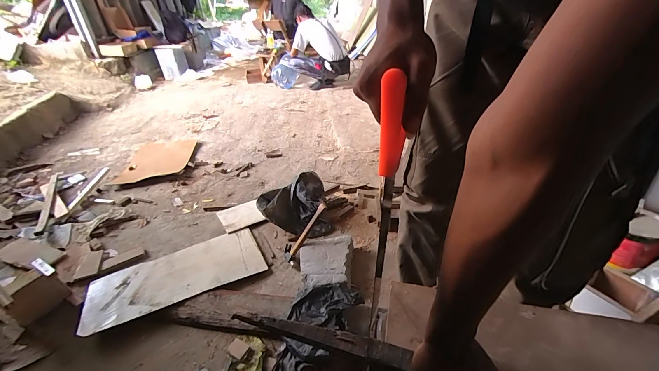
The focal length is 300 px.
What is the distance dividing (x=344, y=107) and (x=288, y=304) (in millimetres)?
1855

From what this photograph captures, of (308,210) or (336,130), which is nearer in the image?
(308,210)

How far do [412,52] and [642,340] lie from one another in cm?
46.8

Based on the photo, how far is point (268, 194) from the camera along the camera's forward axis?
125.0cm

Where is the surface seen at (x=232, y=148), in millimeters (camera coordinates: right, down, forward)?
(-649, -249, 2015)

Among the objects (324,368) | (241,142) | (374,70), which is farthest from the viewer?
(241,142)

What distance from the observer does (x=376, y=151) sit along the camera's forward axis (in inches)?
71.80

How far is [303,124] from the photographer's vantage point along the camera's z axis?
2.299 m

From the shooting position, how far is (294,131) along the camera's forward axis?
2187 mm

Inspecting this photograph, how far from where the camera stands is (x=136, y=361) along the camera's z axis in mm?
833

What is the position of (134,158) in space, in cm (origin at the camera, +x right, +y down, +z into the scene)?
(-126.6, -17.5, 195.1)

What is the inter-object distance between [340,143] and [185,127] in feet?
4.185

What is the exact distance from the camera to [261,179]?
1655 millimetres

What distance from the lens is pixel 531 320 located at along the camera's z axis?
0.424 m

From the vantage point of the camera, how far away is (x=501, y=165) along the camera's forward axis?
7.90 inches

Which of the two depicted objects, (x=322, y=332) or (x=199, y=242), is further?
(x=199, y=242)

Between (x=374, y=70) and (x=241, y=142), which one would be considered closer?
(x=374, y=70)

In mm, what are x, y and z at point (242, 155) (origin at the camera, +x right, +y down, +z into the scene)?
(-554, -193, 1923)

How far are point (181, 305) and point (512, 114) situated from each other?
1031 millimetres

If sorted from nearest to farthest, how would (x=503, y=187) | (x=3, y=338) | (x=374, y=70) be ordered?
(x=503, y=187) < (x=374, y=70) < (x=3, y=338)

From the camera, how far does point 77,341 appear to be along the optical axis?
0.897m

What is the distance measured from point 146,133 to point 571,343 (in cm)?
267.5

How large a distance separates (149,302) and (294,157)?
1.109 meters
